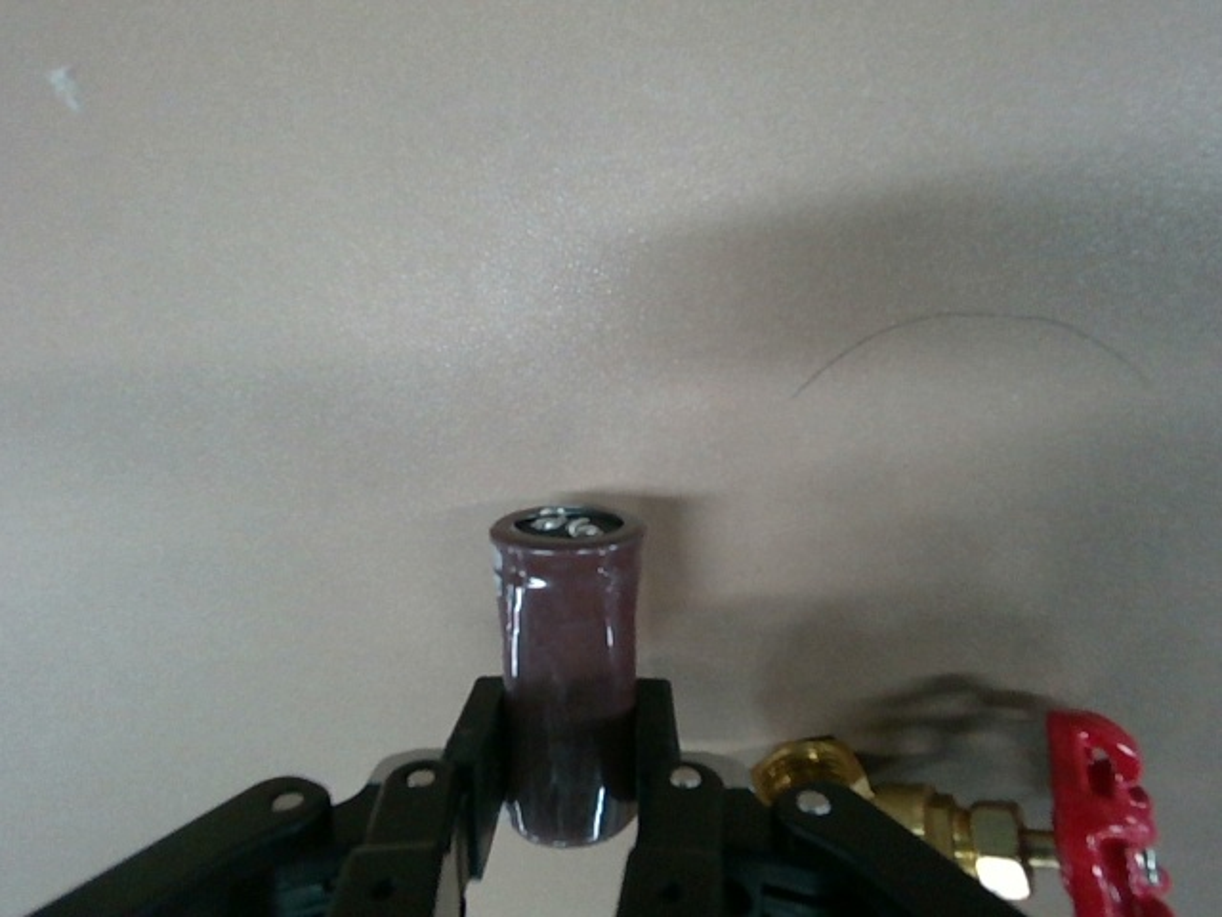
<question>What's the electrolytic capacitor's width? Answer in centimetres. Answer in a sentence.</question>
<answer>From the image, the width of the electrolytic capacitor is estimated at 2.5 centimetres.</answer>
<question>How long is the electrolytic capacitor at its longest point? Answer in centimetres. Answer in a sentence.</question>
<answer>The maximum extent of the electrolytic capacitor is roughly 6.6 centimetres.</answer>
